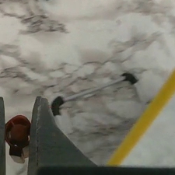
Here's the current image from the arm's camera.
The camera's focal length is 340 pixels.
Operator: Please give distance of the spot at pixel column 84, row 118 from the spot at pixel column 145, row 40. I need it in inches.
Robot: I get 7.3 in.
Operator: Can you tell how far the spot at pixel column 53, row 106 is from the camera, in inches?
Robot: Approximately 15.5 in.
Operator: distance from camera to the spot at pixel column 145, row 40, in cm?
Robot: Its depth is about 54.0 cm.
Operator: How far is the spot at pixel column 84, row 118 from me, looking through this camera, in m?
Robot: It's roughly 0.427 m from the lens.
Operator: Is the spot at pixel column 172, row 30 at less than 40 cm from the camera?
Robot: No
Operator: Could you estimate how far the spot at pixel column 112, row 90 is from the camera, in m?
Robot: Roughly 0.469 m from the viewpoint.
